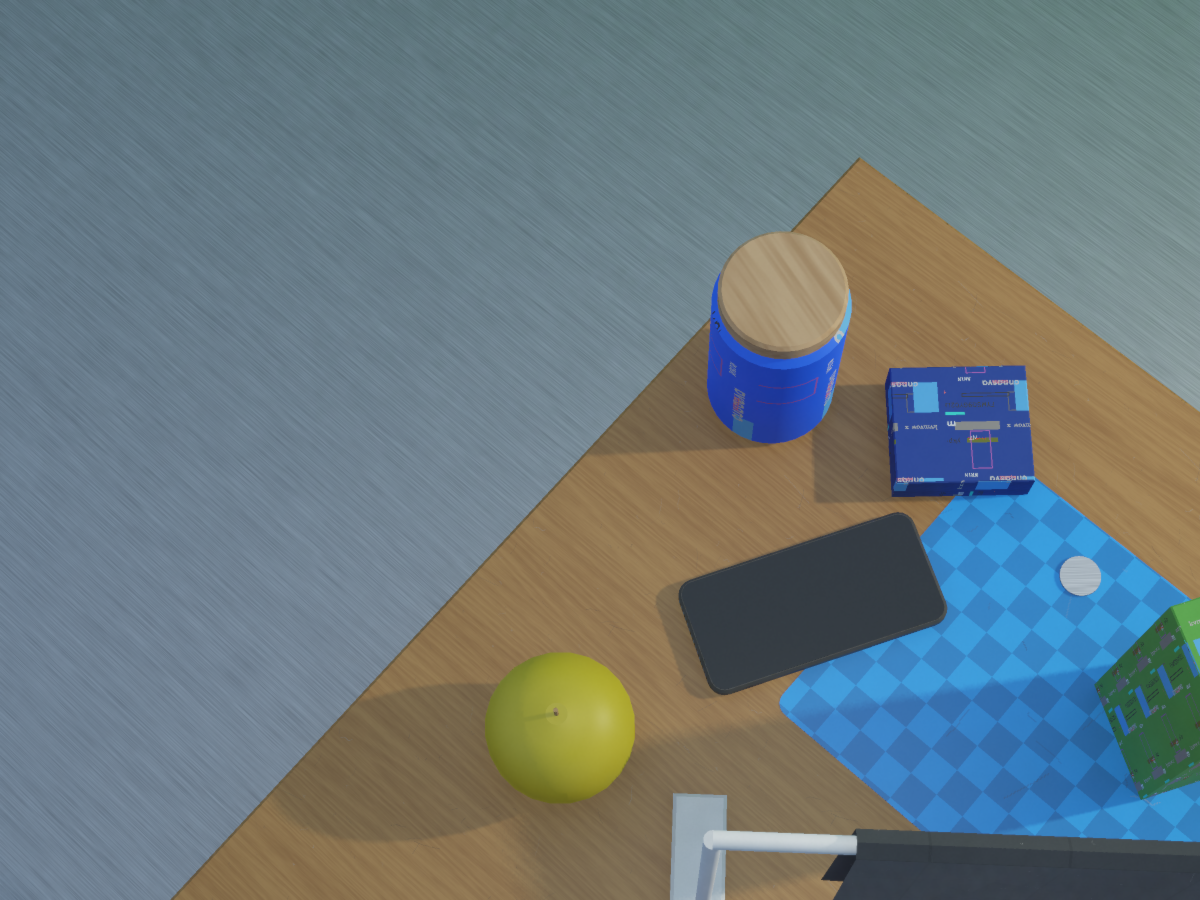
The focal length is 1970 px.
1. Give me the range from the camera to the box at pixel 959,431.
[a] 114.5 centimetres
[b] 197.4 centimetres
[a]
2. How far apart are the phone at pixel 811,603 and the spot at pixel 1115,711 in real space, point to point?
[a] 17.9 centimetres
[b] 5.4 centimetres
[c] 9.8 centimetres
[a]
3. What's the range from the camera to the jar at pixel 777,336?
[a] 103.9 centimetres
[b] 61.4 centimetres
[a]
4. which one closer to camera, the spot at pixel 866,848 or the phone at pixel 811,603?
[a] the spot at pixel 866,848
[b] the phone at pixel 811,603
[a]
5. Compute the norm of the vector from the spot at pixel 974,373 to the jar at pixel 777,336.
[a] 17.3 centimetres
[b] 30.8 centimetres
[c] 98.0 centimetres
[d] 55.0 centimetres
[a]
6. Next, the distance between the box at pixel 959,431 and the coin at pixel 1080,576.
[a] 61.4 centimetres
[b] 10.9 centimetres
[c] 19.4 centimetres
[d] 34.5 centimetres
[b]
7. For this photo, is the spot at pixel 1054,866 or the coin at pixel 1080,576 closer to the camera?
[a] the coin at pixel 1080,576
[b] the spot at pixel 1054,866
[b]
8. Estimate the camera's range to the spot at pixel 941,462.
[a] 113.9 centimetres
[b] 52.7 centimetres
[a]
